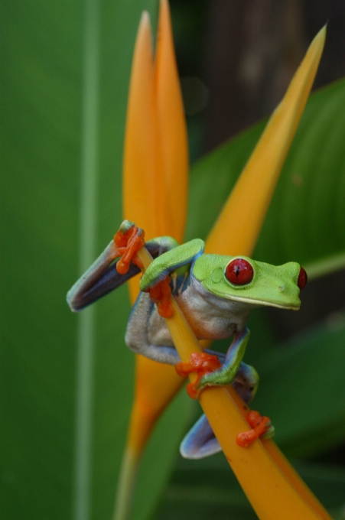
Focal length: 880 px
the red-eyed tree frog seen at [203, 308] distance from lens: 159 mm
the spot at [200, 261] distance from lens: 156 mm
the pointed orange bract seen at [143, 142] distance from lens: 168 mm
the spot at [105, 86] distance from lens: 216 mm
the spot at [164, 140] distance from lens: 170 mm
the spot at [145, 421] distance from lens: 171 mm
